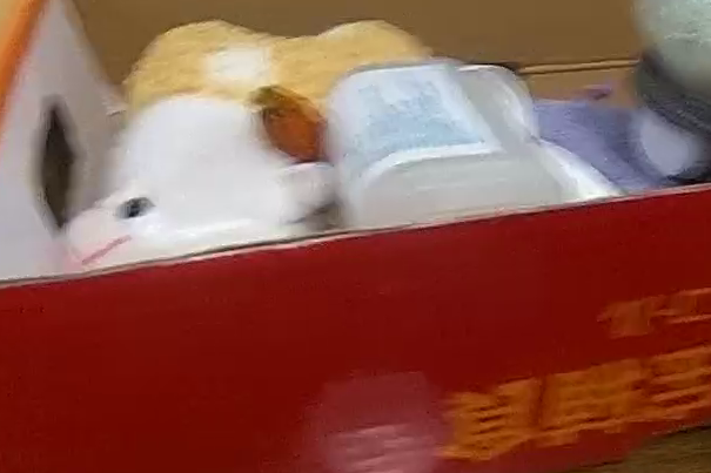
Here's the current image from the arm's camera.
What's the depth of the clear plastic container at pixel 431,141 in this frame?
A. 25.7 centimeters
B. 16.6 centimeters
B
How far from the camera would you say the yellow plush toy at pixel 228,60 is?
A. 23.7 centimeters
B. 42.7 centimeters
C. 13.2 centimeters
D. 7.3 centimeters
A
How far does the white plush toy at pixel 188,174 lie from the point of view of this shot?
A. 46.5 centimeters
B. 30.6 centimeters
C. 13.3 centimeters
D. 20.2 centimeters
D
